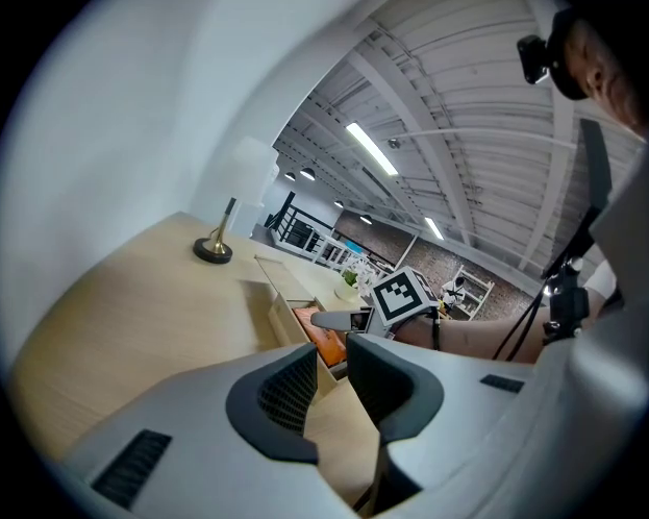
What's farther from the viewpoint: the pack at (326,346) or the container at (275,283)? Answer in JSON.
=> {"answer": "container"}
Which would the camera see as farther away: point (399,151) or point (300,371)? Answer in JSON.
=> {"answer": "point (399,151)"}
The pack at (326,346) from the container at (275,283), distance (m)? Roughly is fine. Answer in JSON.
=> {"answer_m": 0.2}
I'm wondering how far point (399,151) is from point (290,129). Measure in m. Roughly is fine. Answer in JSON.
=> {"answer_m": 3.0}
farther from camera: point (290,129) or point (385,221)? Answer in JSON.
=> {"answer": "point (385,221)"}
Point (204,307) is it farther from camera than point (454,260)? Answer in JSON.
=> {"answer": false}
